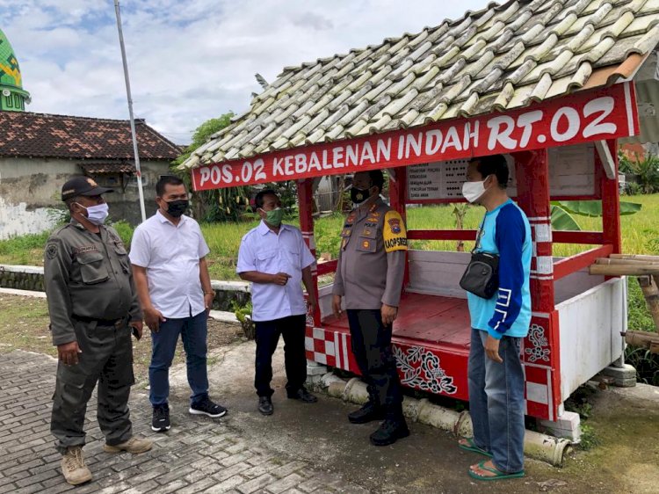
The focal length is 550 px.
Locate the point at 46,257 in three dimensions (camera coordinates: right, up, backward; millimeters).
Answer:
(-1805, -70, -3523)

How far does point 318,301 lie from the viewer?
5.02 metres

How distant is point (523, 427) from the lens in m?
3.38

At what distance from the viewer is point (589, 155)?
4.68 m

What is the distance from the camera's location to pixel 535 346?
3.60 metres

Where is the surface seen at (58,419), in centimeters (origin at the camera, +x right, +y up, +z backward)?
(-181, -116, -370)

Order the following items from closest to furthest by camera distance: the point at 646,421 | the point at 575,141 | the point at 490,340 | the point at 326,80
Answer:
the point at 575,141 → the point at 490,340 → the point at 646,421 → the point at 326,80

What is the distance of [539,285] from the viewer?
3.54 m

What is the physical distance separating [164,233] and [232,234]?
11944mm

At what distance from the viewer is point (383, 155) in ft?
11.5

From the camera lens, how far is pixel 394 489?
3359 millimetres

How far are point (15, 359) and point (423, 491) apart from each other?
18.2 ft

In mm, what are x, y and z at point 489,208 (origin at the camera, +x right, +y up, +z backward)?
(969, 231, -3344)

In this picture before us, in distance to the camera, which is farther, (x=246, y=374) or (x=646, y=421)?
(x=246, y=374)

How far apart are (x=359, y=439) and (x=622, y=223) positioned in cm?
845

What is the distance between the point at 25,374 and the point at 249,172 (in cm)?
374

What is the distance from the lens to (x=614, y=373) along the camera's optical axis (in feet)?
15.4

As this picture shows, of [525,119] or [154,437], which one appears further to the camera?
[154,437]

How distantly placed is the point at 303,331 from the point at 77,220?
2025 mm

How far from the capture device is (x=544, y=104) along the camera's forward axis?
280cm

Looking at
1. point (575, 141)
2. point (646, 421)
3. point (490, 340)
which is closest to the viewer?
point (575, 141)

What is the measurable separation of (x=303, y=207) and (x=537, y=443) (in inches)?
107

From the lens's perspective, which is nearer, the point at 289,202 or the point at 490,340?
the point at 490,340
